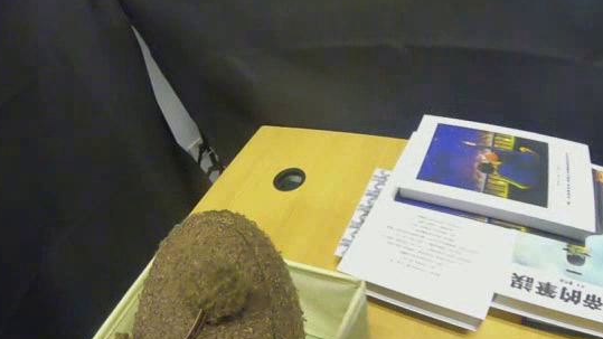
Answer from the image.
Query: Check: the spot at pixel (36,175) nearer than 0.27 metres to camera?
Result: no
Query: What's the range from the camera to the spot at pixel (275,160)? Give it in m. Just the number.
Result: 0.697
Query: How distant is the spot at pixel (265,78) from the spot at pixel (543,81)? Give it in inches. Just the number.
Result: 20.7
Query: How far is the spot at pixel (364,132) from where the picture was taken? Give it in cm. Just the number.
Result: 72.9
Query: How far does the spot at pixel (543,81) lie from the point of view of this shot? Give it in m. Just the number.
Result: 0.479
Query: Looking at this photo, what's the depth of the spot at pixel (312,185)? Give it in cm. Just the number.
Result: 60.9
